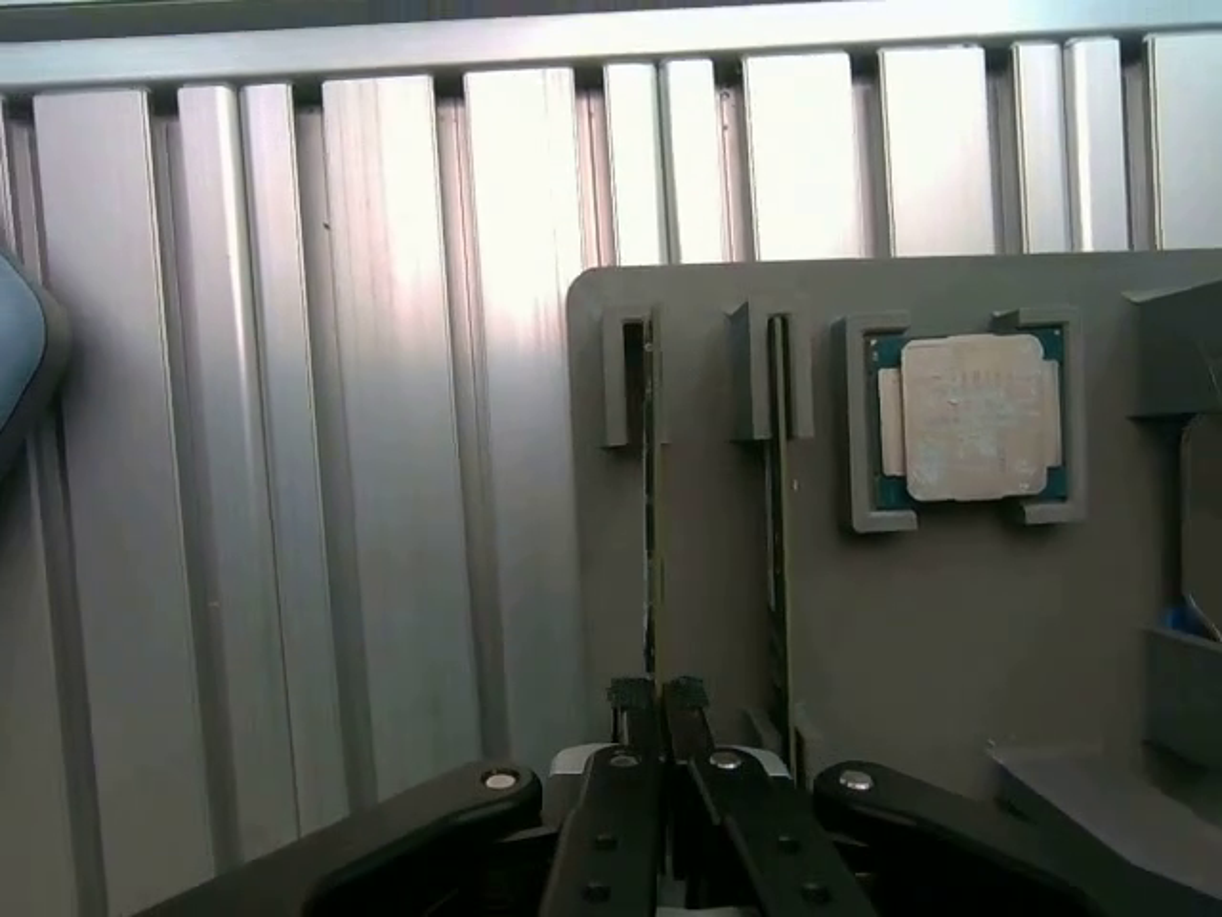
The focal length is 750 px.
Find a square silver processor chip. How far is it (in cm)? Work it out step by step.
Pixel: (978, 392)
Edges: (975, 334), (984, 498)
Size in pixels = sqrt((984 - 975)^2 + (498 - 334)^2) = 164 px
Physical size ≈ 4.2 cm
Distance from the camera = focal length * physical size / size in pixels = 750 * 4.2 / 164 = 19.2 cm
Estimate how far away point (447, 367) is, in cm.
21.2
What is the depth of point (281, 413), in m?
0.21
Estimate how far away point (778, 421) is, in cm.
18.1
